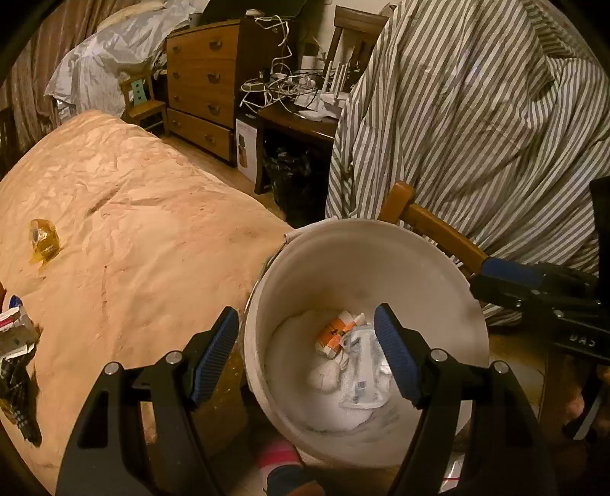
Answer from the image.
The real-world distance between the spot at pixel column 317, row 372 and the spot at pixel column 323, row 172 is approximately 603 mm.
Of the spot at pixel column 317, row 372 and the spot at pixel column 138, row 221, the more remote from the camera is the spot at pixel column 317, row 372.
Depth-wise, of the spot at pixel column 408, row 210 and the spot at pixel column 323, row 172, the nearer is the spot at pixel column 408, row 210.
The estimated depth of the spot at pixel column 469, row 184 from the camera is 516 mm.
